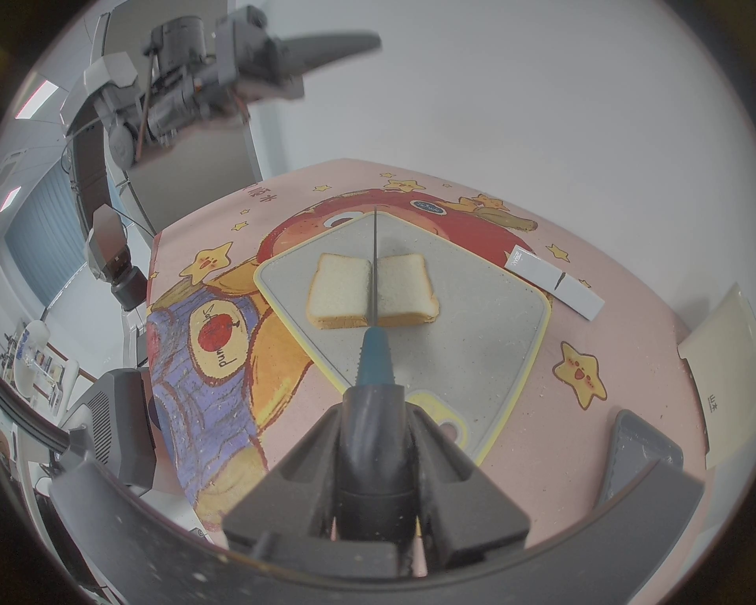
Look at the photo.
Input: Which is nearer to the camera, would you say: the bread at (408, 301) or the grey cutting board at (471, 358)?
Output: the grey cutting board
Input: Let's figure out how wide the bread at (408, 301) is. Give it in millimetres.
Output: 46 millimetres
